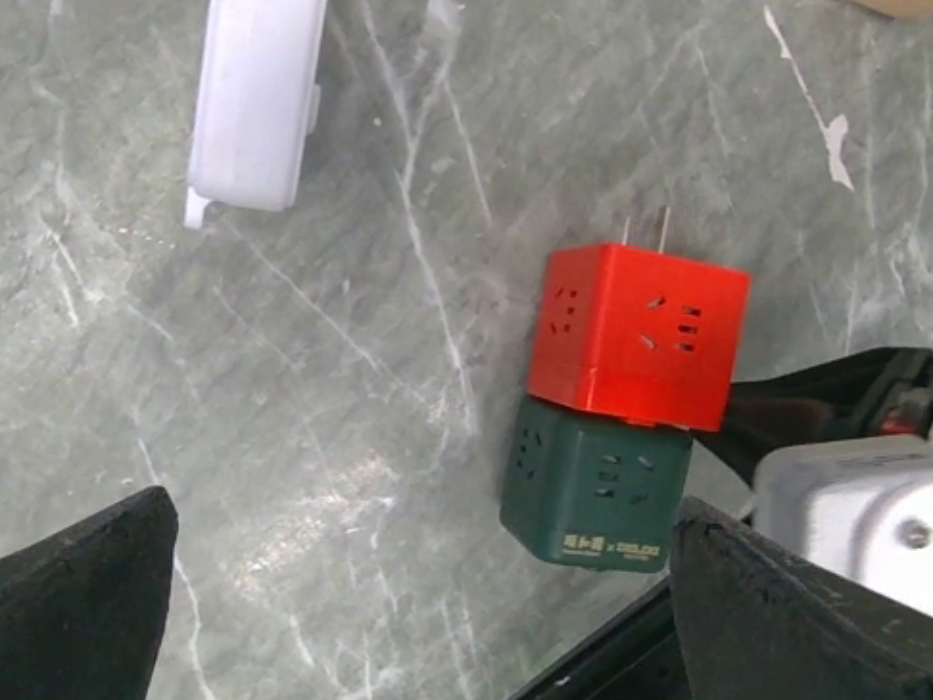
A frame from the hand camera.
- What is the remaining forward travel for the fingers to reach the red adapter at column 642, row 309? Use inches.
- approximately 5.2 inches
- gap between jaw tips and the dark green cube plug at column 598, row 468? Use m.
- approximately 0.166 meters
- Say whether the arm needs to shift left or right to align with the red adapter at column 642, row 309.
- right
